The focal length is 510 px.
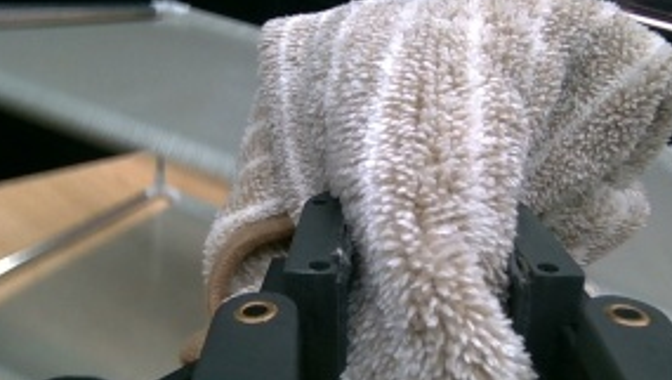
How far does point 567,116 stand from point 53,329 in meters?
0.38

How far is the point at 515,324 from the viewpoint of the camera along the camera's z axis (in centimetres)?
7.8

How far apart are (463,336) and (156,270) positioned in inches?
16.55

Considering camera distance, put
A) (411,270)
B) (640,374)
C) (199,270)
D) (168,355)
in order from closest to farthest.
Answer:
(640,374) < (411,270) < (168,355) < (199,270)

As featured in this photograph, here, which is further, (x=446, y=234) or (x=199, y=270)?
(x=199, y=270)

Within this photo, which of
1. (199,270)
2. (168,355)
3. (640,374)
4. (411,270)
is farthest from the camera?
(199,270)

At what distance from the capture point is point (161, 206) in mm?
550

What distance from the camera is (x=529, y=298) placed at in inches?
2.94

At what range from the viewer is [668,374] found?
5.7 centimetres

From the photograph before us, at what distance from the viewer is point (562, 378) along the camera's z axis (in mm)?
74

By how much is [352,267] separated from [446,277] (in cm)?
1.7

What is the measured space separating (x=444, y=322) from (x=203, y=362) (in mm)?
34

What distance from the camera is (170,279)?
0.45 m

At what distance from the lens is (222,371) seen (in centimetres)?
6.1

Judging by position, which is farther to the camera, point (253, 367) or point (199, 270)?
point (199, 270)

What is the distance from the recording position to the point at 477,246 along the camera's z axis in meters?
0.08

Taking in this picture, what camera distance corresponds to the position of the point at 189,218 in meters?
0.54

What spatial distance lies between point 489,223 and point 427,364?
0.03 metres

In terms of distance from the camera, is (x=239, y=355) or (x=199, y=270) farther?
(x=199, y=270)

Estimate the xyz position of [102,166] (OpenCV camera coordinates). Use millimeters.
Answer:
(-266, -26, 605)

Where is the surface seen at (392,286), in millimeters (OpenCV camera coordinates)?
(9, 15, 79)

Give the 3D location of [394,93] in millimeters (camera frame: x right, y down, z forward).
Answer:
(11, -17, 94)
